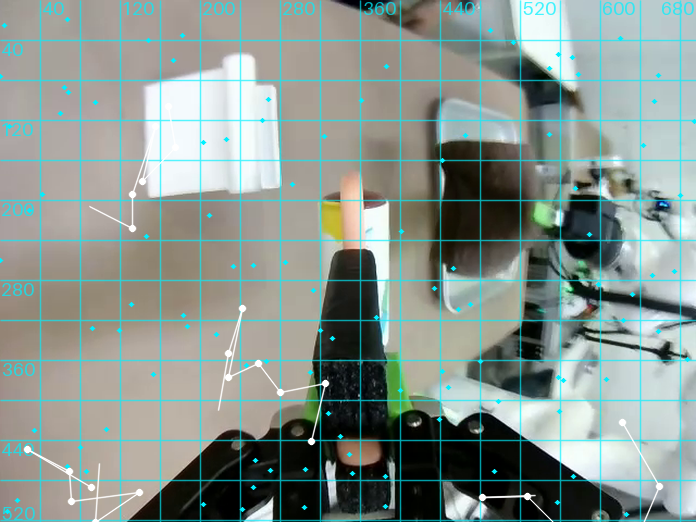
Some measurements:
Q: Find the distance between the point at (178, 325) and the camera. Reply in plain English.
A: Somewhere near 35.3 centimetres.
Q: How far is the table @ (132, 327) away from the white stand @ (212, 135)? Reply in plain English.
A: The distance is about 18.6 centimetres.
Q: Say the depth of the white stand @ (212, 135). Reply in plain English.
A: The camera is 29.0 centimetres from the white stand @ (212, 135).
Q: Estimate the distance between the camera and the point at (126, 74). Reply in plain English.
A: About 27.3 centimetres from the camera.
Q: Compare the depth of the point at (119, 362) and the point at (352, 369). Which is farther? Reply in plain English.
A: The point at (119, 362), by depth.
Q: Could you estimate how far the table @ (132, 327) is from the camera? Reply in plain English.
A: Close to 31.9 centimetres.
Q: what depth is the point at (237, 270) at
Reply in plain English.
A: The point at (237, 270) sits about 39.3 centimetres away.
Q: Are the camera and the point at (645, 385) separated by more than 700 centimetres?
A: No.
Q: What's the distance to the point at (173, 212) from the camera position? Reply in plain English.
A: Roughly 33.4 centimetres.
